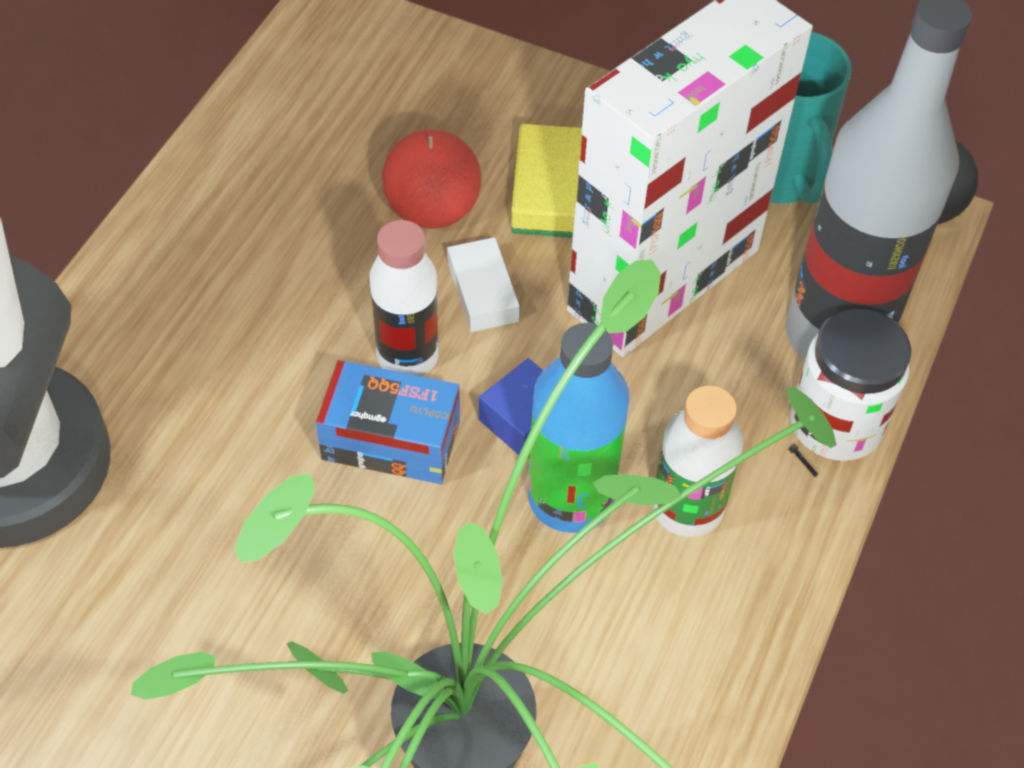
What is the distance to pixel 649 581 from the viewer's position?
0.998 metres

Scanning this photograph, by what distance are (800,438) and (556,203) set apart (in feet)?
0.821

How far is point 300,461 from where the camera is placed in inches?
41.02

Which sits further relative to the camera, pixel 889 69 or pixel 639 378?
pixel 889 69

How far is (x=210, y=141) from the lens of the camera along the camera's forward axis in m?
1.201

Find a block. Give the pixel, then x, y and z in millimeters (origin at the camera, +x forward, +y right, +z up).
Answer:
(483, 285), at (1105, -20, 70)

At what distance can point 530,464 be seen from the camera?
3.250ft

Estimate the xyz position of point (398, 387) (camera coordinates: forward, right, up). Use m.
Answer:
(1.019, -0.074, -0.002)

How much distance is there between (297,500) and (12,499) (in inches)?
16.59

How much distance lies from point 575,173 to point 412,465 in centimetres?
27.4

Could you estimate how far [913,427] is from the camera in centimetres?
217.5

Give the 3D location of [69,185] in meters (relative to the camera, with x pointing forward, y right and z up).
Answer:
(2.389, -0.681, 0.305)

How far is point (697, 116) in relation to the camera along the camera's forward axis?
3.060ft

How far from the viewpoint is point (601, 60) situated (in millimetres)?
2565

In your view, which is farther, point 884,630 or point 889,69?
point 889,69

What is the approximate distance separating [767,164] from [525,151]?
198mm

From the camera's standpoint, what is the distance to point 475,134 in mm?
1211

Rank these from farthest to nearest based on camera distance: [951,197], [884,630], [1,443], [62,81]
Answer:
[62,81] > [884,630] > [951,197] > [1,443]
